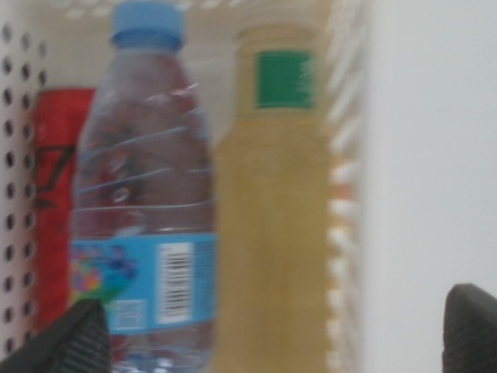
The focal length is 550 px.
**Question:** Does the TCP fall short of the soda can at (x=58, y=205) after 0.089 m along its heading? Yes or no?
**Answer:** yes

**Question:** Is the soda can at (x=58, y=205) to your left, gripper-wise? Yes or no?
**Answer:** yes

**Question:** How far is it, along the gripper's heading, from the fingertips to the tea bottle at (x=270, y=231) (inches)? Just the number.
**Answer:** 4.9

